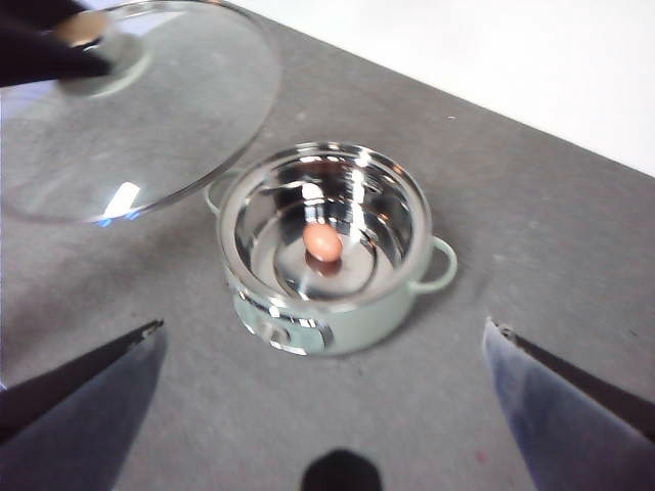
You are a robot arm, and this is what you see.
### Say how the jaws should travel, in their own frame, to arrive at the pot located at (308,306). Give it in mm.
26 mm to the left, then 151 mm down, then 289 mm forward

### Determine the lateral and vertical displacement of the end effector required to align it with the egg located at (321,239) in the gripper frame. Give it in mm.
15 mm to the left, then 121 mm down

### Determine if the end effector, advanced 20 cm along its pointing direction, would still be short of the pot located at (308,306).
yes

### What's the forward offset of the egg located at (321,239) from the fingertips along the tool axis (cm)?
about 39.6 cm

